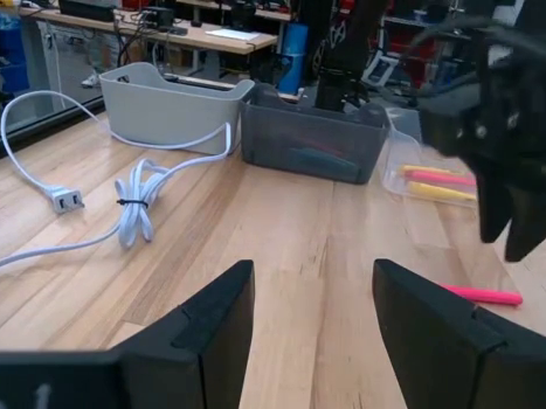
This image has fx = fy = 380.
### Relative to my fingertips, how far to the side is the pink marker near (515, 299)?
Right: 198 millimetres.

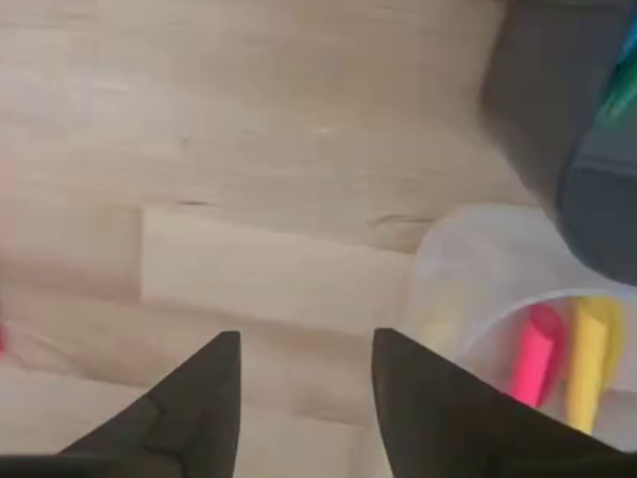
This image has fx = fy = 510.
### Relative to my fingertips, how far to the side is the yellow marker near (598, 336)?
Right: 118 millimetres.

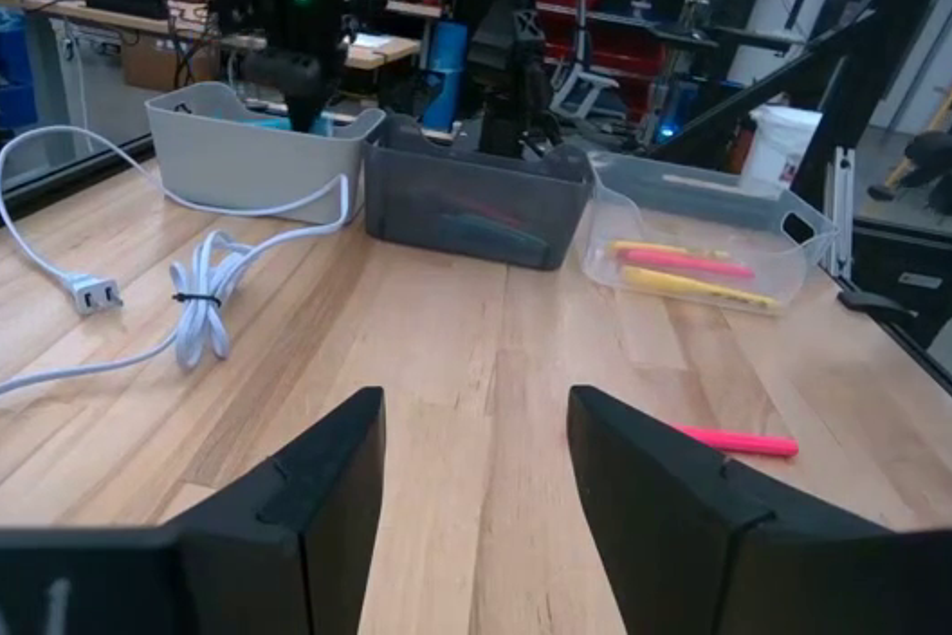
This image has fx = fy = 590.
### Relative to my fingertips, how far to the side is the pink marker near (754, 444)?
Right: 177 millimetres.

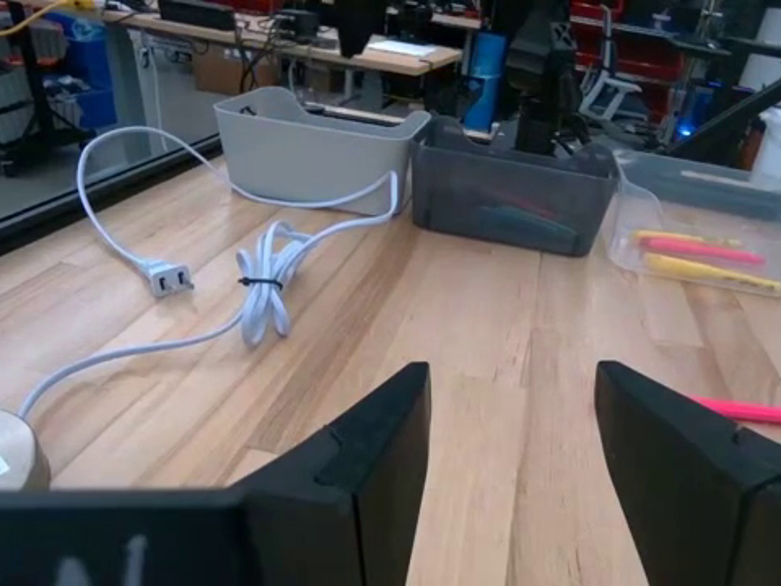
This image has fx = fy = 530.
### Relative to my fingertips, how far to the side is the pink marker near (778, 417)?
Right: 187 millimetres.

